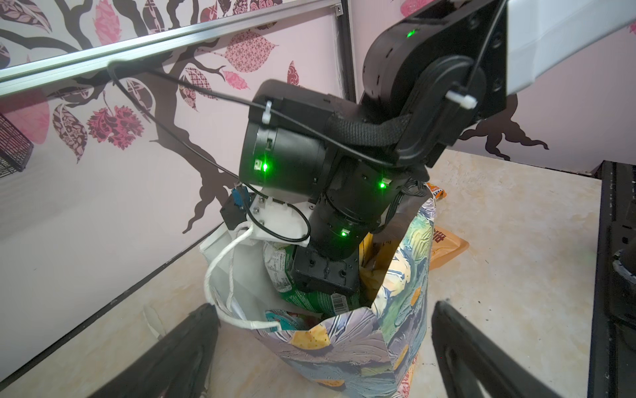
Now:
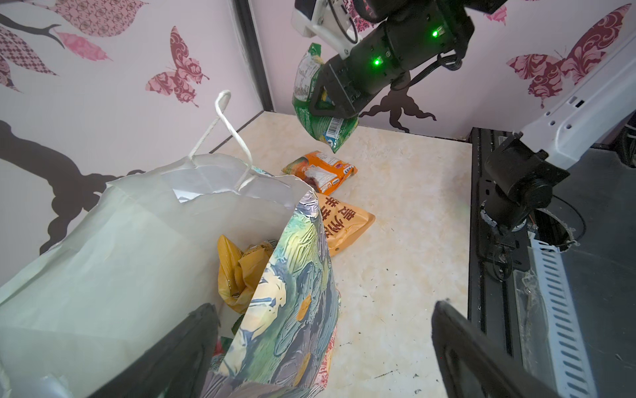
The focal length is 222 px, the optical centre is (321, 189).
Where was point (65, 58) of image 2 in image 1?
[224, 88]
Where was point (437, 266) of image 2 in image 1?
[546, 313]
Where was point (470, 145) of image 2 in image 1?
[599, 182]
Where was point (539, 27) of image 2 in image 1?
out of view
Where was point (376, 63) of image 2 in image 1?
hidden
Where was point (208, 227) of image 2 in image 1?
hidden
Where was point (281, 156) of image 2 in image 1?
hidden
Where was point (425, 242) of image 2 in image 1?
[529, 282]
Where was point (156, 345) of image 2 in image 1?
on the gripper
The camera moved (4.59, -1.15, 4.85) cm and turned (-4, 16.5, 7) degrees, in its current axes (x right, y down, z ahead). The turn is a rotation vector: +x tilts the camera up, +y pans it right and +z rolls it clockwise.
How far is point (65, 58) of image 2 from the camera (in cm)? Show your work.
Same point in image 1: (224, 88)
Lens distortion: small, but non-square pixels can throw off triangulation
Depth by eye ≈ 42.2 cm
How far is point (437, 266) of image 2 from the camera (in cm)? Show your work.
Same point in image 1: (546, 313)
Lens distortion: small, but non-square pixels can throw off triangulation
Depth by eye ≈ 37.4 cm
